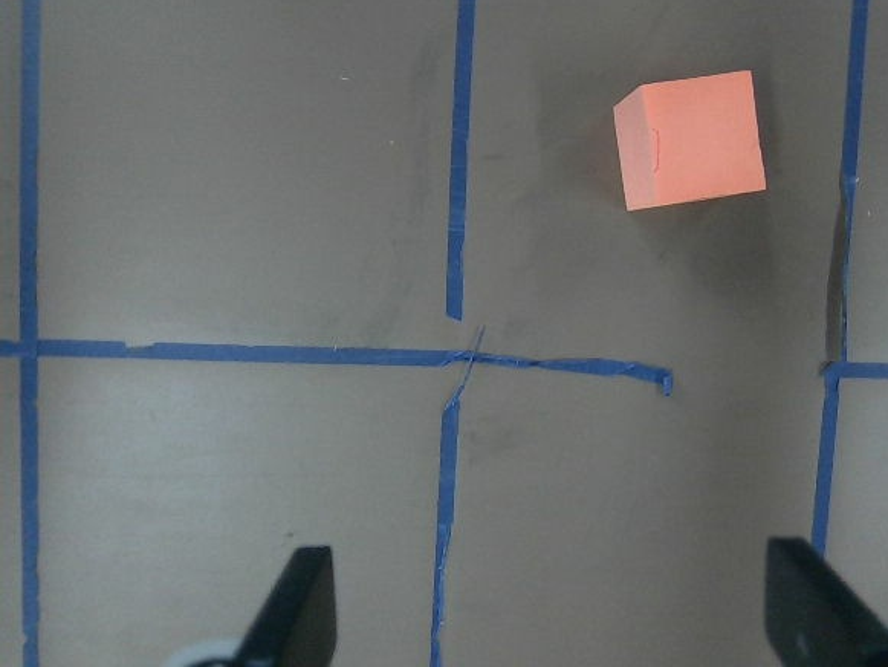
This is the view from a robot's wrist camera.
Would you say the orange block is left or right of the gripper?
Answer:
Going by the photo, right.
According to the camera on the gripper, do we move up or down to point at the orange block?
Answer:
Nudge it up.
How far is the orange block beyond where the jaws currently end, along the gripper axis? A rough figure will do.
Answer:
Approximately 22 centimetres.
